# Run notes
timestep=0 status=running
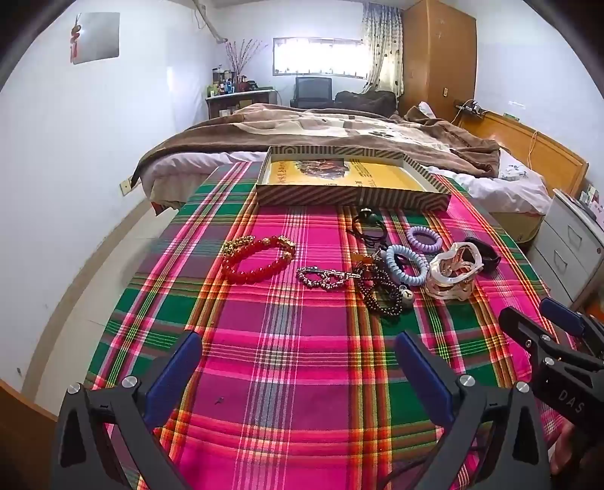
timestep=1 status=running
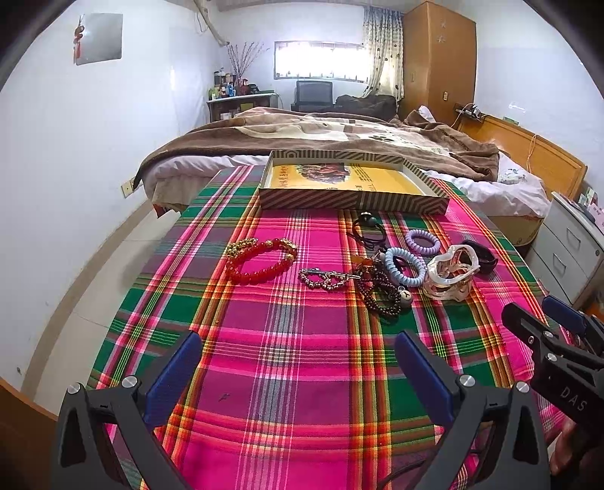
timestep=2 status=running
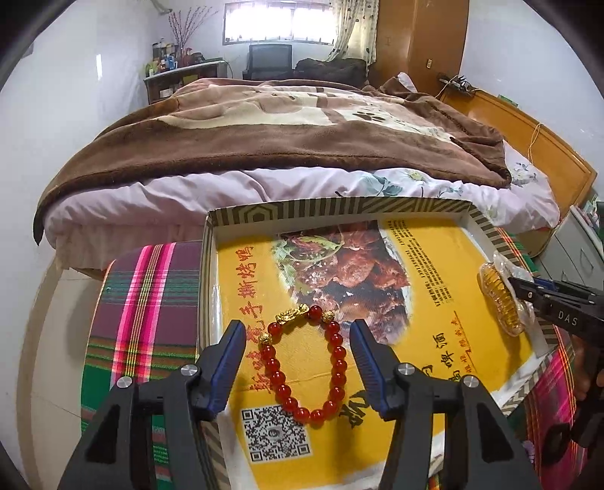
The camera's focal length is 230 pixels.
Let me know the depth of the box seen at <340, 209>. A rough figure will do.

9 inches.

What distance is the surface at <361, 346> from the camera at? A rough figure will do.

4 inches.

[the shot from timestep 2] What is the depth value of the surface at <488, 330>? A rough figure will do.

6 inches.

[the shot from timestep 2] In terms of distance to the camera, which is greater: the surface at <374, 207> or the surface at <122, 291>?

The surface at <374, 207>.

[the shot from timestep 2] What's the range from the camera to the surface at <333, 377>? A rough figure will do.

5 inches.

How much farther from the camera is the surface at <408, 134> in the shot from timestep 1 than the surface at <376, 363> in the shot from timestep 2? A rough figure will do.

46 inches.

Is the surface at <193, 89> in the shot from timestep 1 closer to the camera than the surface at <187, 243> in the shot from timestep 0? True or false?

False.

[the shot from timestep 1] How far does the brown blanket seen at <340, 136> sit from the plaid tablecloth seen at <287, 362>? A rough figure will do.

42 inches.

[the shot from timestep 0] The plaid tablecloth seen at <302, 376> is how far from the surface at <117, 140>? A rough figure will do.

64 inches.

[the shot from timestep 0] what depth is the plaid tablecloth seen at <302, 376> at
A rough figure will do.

6 inches.

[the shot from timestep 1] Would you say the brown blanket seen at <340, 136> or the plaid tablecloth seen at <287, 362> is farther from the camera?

The brown blanket.

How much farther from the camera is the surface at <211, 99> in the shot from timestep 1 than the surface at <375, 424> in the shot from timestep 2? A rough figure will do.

73 inches.

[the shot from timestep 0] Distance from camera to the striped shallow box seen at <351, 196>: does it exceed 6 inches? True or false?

True.

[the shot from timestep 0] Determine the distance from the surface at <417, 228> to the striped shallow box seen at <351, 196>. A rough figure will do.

4 inches.

